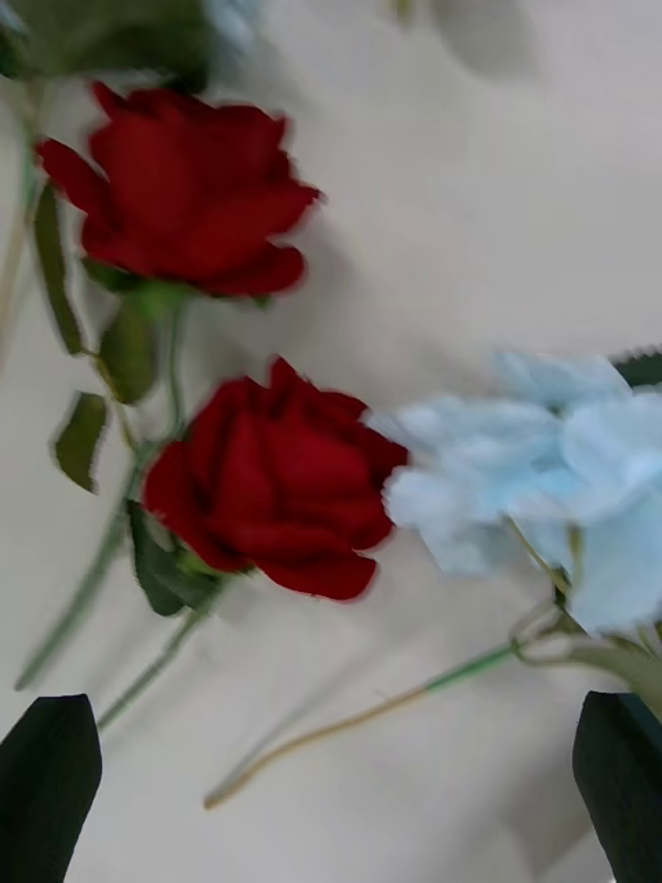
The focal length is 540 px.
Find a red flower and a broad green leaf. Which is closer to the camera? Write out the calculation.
Red flower: at (214, 200), depth: about 16.3 cm
Broad green leaf: at (95, 409), depth: about 23.7 cm
Compare the depths: 16.3 < 23.7
Closer: red flower
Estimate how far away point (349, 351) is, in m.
0.224
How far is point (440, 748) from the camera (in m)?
0.247
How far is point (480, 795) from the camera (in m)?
0.247
